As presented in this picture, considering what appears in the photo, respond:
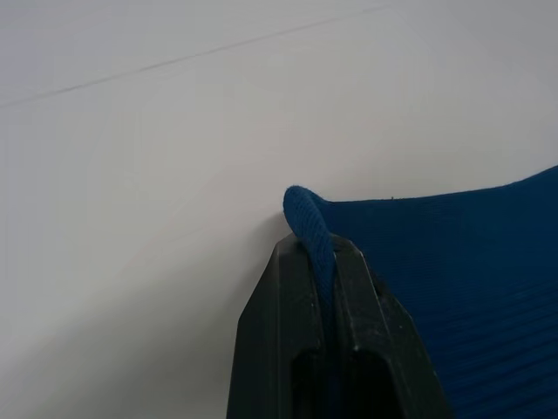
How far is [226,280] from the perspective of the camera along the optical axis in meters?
0.104

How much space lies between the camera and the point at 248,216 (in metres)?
0.117

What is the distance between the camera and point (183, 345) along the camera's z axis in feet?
0.302

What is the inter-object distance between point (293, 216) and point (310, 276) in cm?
3.4

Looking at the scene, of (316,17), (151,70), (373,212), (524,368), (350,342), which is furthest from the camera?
(316,17)

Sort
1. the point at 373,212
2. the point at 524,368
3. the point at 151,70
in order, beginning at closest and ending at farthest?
1. the point at 524,368
2. the point at 373,212
3. the point at 151,70

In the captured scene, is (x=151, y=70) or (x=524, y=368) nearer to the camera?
(x=524, y=368)

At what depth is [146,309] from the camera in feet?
0.321

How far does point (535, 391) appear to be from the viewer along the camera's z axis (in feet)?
0.282

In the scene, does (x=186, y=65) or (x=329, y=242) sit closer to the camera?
(x=329, y=242)

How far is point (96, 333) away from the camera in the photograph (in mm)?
94

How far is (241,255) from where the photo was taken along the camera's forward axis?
4.29 inches

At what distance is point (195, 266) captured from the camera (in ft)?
0.348

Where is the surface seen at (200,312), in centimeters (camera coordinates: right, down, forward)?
(-2.2, 2.9, 9.8)

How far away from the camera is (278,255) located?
0.240ft

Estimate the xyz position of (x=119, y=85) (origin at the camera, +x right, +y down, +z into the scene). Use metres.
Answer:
(-0.075, -0.058, 0.163)

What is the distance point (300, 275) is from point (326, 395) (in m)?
0.022

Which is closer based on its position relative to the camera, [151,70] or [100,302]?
[100,302]

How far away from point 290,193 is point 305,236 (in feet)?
0.123

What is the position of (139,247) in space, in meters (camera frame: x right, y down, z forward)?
(-0.043, 0.012, 0.109)
